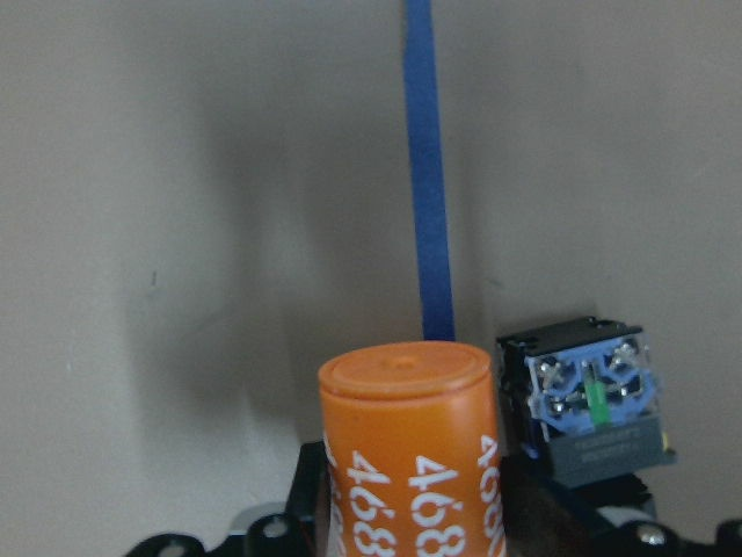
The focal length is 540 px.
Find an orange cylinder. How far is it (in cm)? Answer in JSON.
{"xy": [408, 406], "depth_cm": 11.7}
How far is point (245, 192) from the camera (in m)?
0.159
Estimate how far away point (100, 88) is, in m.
0.152
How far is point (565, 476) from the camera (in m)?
0.132
